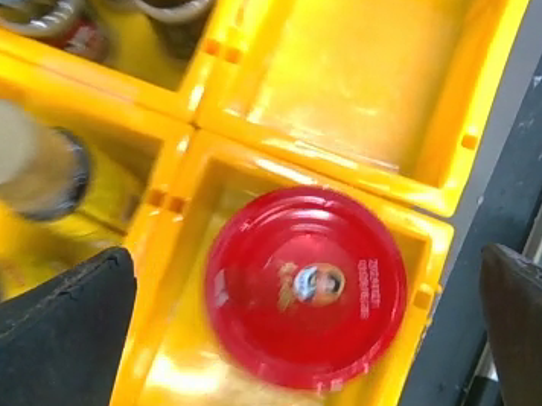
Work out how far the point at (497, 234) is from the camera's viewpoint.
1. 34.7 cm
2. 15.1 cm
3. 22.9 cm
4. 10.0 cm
1.
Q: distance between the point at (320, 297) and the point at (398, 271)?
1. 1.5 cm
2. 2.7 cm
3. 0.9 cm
2.
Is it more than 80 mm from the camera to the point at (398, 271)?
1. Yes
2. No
1.
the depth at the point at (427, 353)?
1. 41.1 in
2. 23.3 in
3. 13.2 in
3.
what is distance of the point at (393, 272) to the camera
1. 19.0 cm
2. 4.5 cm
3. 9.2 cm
1.
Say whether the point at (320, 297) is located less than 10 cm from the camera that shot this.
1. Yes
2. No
2.
